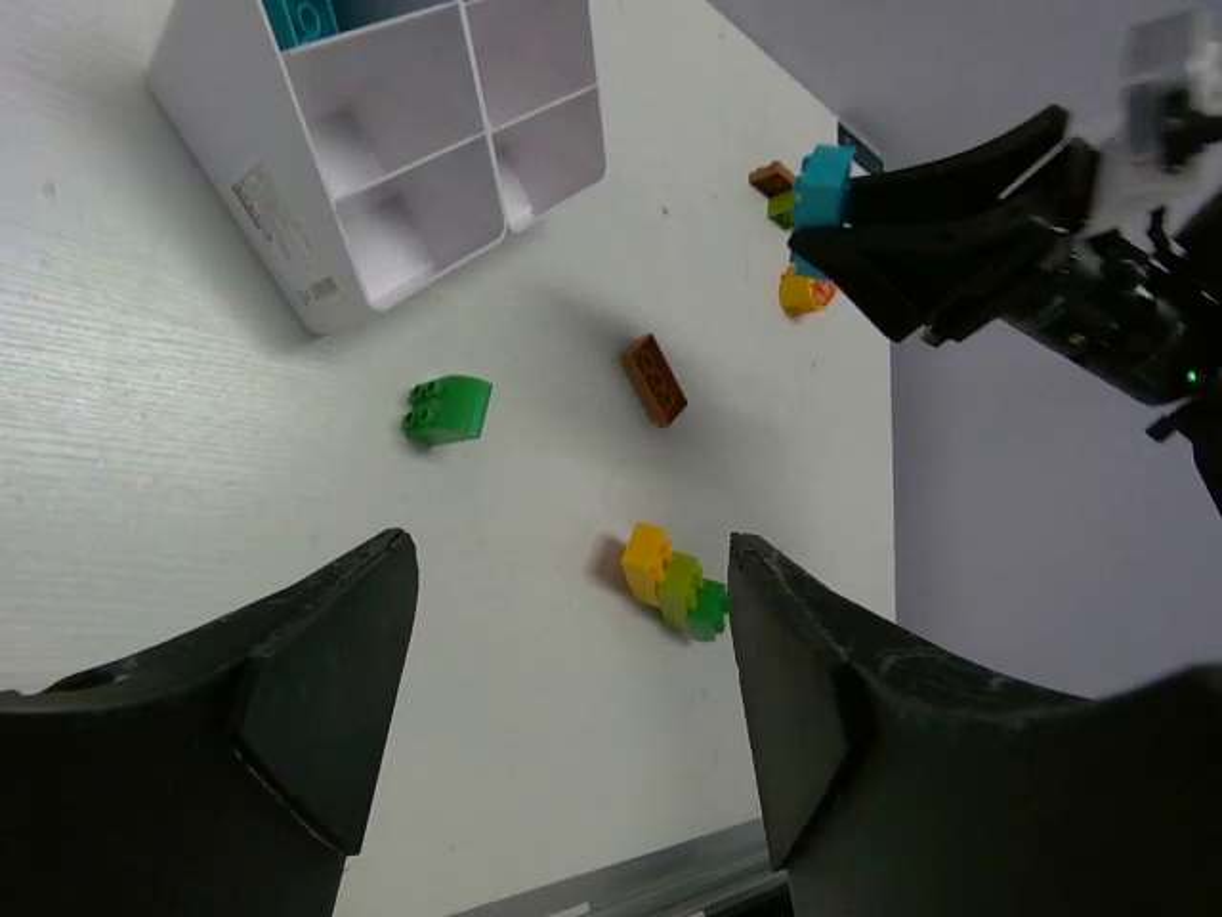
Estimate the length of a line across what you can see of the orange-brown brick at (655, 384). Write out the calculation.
True span ≈ 6.5 cm
Edges: (634, 344), (674, 420)
Span in pixels = sqrt((674 - 634)^2 + (420 - 344)^2) = 86 px
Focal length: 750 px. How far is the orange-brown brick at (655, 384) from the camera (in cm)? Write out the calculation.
Depth = focal length * true span / span in pixels = 750 * 6.5 / 86 = 56.7 cm
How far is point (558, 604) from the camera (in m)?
0.488
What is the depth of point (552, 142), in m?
0.437
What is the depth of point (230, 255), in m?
0.363
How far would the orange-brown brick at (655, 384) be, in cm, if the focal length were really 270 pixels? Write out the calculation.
Depth = focal length * true span / span in pixels = 270 * 6.5 / 86 = 20.4 cm
